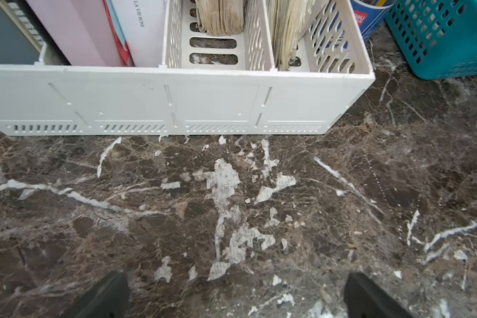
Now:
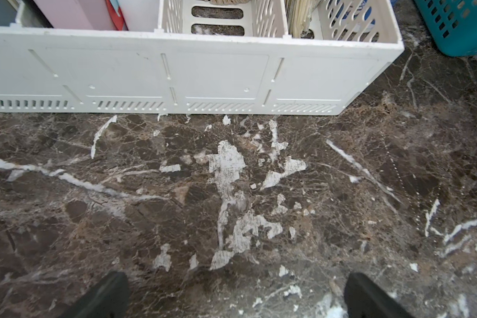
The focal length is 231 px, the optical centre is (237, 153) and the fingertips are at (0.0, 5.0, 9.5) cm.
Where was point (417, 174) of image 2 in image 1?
[398, 187]
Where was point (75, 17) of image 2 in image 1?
[88, 52]
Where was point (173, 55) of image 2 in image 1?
[175, 86]
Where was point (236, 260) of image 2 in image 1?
[232, 270]
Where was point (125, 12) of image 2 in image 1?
[131, 46]
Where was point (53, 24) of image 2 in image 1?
[70, 61]
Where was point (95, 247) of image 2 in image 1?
[101, 261]
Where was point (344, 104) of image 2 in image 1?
[329, 125]
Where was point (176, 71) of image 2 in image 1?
[177, 99]
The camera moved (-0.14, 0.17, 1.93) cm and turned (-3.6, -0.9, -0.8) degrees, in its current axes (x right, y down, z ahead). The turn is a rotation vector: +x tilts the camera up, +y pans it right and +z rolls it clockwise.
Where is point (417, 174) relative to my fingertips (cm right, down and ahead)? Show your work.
In image 1: (398, 187)
Lens distortion: small
Corrected for the turn = (398, 187) rotated by (3.6, 0.9, 0.8) degrees = (402, 175)
Disparity in x = 402 − 417 = -15 px
Pixels from centre = 402 − 237 = 165 px
Depth = (focal length × move right − pixels from centre × move ahead) ÷ disparity = (231 × (-0.14) − 165 × 1.93) ÷ (-15) = (-32.34 − 318.45) ÷ (-15) = -350.79 ÷ (-15) = 23.4 cm
Right of the camera = (x − centre x) × depth ÷ focal length = (417 − 237) × 23.4 ÷ 231 = 18.2 cm
Down from the camera = (y − centre y) × depth ÷ focal length = (174 − 153) × 23.4 ÷ 231 = 2.1 cm
Offset = (right, down, depth) − fingertips = (18.2, 2.1, 23.4) − (0.0, 5.0, 9.5) = (18.2, -2.9, 13.9) cm
Between the fingers? no
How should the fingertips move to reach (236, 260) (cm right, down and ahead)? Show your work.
In image 1: (232, 270)
Lens distortion: small
Corrected for the turn = (232, 270) rotated by (3.6, 0.9, 0.8) degrees = (234, 252)
Disparity in y = 252 − 260 = -8 px, too small to triangulate
Depth by eye ≈ 18.9 cm
Right of the camera ≈ 0.0 cm
Down from the camera ≈ 8.2 cm
Offset = (right, down, depth) − fingertips = (0.0, 8.2, 18.9) − (0.0, 5.0, 9.5) = (0.0, 3.2, 9.4) cm
Between the fingers? no
